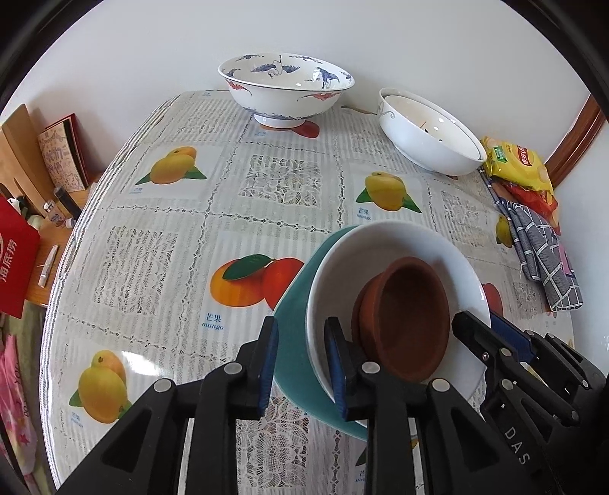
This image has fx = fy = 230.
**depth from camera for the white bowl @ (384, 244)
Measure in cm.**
About 13.5 cm

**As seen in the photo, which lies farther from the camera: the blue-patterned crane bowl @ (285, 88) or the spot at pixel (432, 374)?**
The blue-patterned crane bowl @ (285, 88)

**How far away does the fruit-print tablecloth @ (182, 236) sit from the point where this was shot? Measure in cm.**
About 18.8 cm

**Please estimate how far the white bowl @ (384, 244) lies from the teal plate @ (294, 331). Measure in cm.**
About 7.4 cm

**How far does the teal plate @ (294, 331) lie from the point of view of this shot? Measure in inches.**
About 5.2 in

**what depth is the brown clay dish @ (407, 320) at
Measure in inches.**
About 5.0 in

